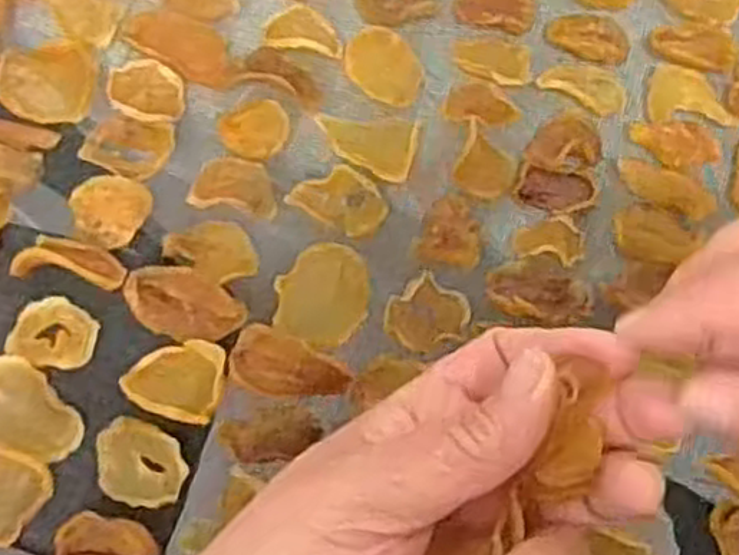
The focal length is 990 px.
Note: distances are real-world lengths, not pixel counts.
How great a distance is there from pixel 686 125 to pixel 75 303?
0.722 feet

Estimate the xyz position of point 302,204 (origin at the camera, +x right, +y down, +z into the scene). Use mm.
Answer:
(-23, -26, 349)

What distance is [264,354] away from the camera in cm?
33.3

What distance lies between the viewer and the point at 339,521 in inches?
9.14

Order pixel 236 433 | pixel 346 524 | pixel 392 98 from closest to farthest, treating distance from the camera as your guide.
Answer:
pixel 346 524 < pixel 236 433 < pixel 392 98

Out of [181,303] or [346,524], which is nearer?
[346,524]

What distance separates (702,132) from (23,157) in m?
0.239

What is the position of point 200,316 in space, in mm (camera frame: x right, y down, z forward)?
(-56, 13, 336)

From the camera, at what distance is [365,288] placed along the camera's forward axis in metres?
0.338

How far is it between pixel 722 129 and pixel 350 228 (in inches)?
5.41

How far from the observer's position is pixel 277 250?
345 millimetres

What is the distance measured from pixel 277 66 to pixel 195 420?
12.9cm

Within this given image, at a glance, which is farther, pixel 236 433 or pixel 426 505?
pixel 236 433

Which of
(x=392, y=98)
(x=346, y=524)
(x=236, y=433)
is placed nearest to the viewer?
(x=346, y=524)

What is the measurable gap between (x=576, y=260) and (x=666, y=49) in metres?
0.089

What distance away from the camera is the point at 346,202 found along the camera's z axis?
1.143ft

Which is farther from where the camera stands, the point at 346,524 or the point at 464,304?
the point at 464,304

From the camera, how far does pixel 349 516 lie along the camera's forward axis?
23.2 cm

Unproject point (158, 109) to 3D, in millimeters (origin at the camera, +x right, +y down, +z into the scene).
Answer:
(-75, -60, 361)

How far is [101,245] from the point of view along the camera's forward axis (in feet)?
1.145

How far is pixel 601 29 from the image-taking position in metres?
0.357

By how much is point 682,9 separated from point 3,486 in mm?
285

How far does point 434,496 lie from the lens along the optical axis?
0.235m
